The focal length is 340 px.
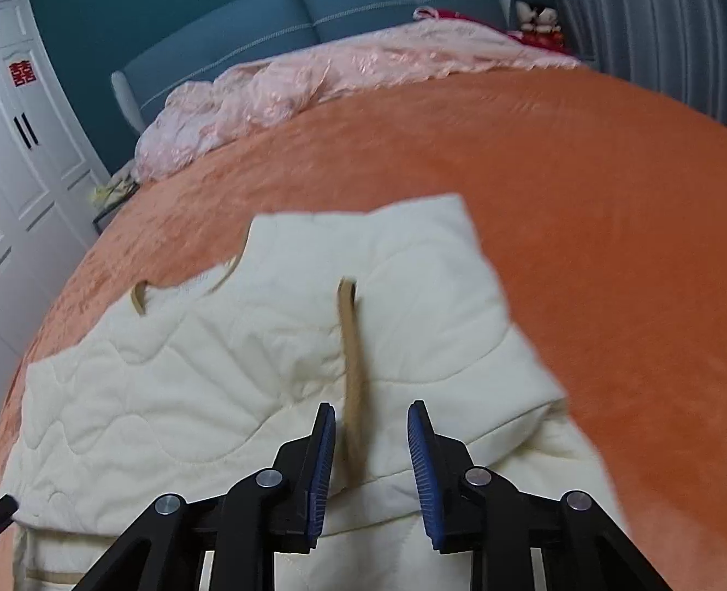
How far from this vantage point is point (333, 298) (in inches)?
7.33

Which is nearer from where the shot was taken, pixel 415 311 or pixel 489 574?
pixel 489 574

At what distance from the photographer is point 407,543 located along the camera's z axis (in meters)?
0.100

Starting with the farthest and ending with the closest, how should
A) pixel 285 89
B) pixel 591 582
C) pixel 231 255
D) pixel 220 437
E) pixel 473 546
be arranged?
1. pixel 285 89
2. pixel 231 255
3. pixel 220 437
4. pixel 473 546
5. pixel 591 582

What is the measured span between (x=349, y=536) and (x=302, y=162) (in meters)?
0.543

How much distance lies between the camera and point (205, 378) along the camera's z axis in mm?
169

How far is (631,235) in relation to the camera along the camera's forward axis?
0.215m

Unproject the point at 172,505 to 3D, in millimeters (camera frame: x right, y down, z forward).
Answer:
(-45, 47, 58)

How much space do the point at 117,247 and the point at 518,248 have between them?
79.1 cm

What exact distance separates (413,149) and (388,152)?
3.8 centimetres

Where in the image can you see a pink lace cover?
[344, 73]

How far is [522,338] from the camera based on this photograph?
132 millimetres

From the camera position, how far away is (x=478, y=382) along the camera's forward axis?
0.124 meters

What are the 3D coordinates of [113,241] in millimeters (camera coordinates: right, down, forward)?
(-637, -157, 690)

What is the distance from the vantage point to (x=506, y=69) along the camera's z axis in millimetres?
883

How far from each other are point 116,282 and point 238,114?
29.57 inches

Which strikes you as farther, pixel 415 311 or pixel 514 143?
pixel 514 143

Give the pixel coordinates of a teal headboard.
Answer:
(312, 12)

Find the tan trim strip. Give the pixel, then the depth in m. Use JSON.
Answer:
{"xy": [352, 357], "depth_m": 0.144}

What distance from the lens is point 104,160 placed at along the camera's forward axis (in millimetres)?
1445
